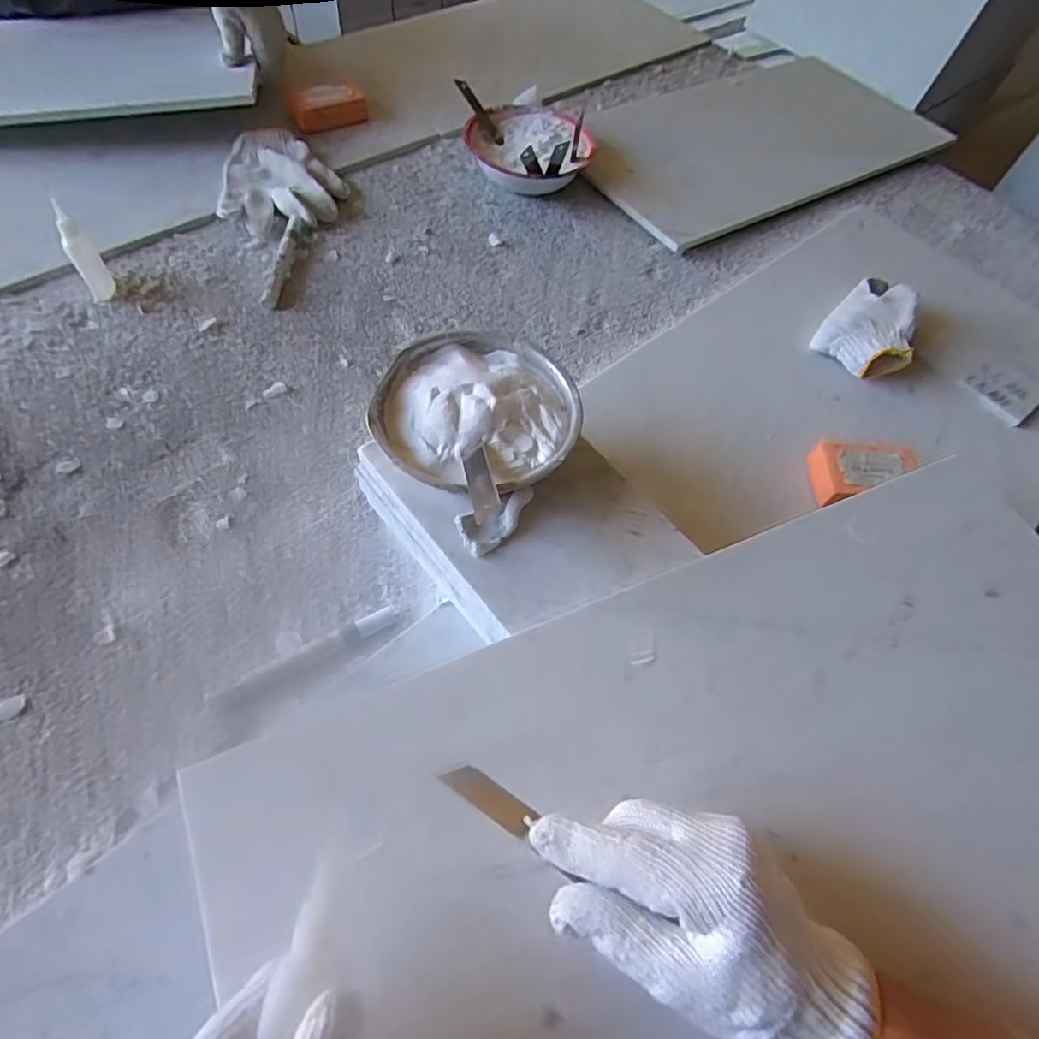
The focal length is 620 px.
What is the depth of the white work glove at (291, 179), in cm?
74.7
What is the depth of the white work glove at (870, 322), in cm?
68.6
